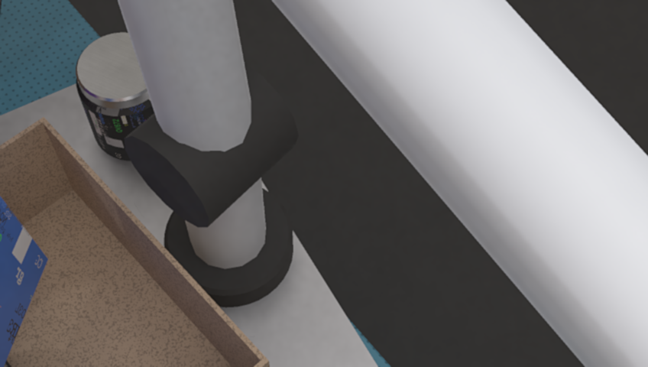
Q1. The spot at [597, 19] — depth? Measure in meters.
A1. about 1.811 meters

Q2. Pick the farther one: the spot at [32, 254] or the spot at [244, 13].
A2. the spot at [244, 13]

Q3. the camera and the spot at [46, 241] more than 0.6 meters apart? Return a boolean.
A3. true

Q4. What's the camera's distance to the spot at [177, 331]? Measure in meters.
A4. about 0.815 meters

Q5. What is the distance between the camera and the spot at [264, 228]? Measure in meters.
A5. about 0.818 meters

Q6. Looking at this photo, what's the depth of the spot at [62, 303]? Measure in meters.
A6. about 0.827 meters

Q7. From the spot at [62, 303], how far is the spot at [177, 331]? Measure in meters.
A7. about 0.111 meters

